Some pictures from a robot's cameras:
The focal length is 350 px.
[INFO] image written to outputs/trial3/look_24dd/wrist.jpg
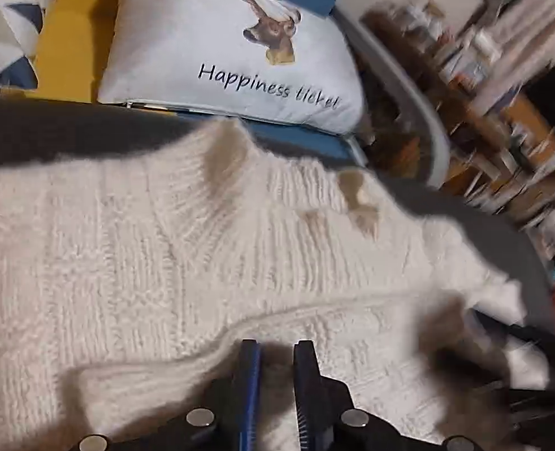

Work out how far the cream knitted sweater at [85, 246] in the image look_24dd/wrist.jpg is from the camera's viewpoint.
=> 4 inches.
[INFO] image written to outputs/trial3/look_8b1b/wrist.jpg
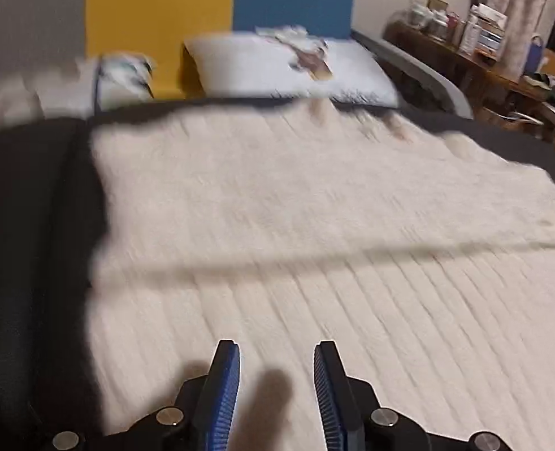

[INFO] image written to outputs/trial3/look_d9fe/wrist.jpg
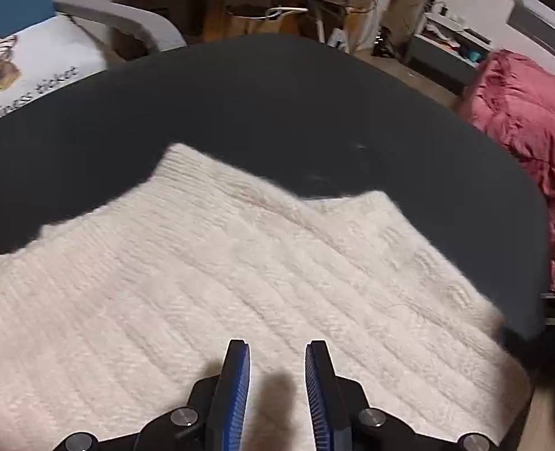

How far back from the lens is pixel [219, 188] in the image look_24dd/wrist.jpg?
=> 5 inches.
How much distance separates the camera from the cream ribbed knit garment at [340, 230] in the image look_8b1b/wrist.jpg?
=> 8 inches.
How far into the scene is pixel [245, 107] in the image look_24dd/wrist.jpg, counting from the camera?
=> 20 inches.
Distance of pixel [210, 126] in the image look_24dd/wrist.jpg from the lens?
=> 6 inches.
